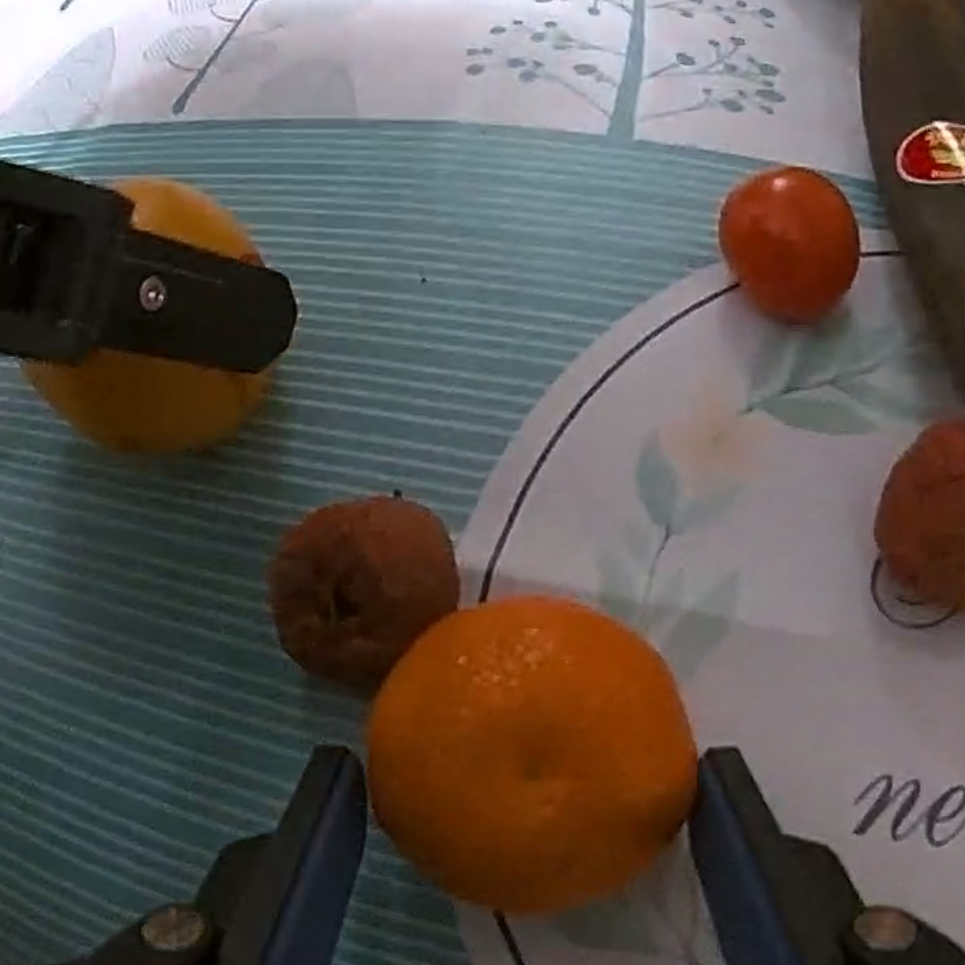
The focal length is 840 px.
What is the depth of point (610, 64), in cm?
18.9
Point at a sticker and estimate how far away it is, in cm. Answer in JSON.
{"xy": [943, 148], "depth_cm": 13.5}
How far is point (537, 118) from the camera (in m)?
0.184
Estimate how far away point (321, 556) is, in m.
0.123
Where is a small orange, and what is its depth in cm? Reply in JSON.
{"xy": [533, 746], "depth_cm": 10.4}
